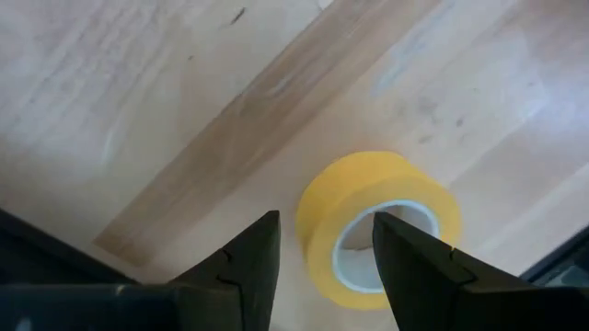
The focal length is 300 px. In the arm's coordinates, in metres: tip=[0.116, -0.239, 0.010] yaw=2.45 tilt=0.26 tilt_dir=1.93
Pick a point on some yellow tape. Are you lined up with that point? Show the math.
Yellow tape: pixel (349, 190)
Spot straight below the gripper: (324, 220)
Offset right in the image: about 0.008 m
Offset up in the image: about 0.013 m
Image right, in the arm's axes = (cos(yaw), sin(yaw)) = (cos(2.45), sin(2.45)) = (-0.770, 0.638)
Image up, in the arm's axes = (-sin(yaw), cos(yaw)) = (-0.638, -0.770)
Move = offset right * image right + offset up * image up = 0.008 * (-0.770, 0.638) + 0.013 * (-0.638, -0.770) = (-0.014, -0.005) m
New position = tip + move = (0.116, -0.239) + (-0.014, -0.005) = (0.102, -0.244) m
Length of the move = sqrt((-0.014)^2 + (-0.005)^2) = 0.015 m
Lined up (within 0.02 m)? 0.015 < 0.02, so yes
